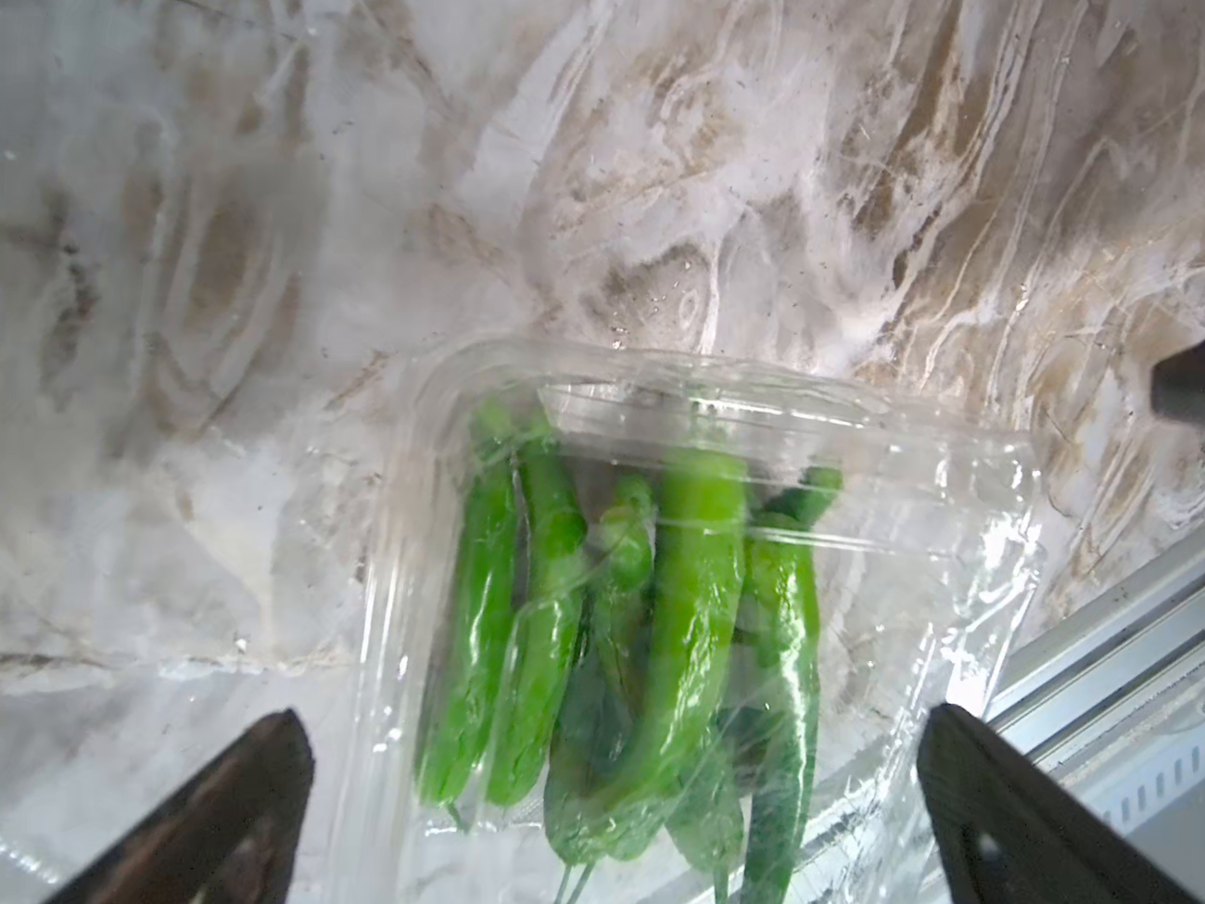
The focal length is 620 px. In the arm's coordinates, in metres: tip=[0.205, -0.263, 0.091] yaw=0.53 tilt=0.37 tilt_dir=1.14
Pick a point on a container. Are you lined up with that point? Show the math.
Container: at (924, 541)
Spot straight below the gripper: (545, 549)
Gap right in the picture ≈ 0.134 m
Gap up in the picture ≈ -0.031 m
Picture right, in the arm's axes = (cos(yaw), sin(yaw)) = (cos(0.53), sin(0.53)) = (0.863, 0.506)
Picture up, in the arm's axes = (-sin(yaw), cos(yaw)) = (-0.506, 0.863)
Move = gap right · picture right + gap up · picture up = 0.134 · (0.863, 0.506) + (-0.031) · (-0.506, 0.863) = (0.131, 0.041) m
Target = tip + move = (0.205, -0.263) + (0.131, 0.041) = (0.336, -0.222) m
Distance to move = √(0.131² + 0.041²) = 0.137 m
Lined up (within 0.02 m)? 0.137 ≥ 0.02, so no
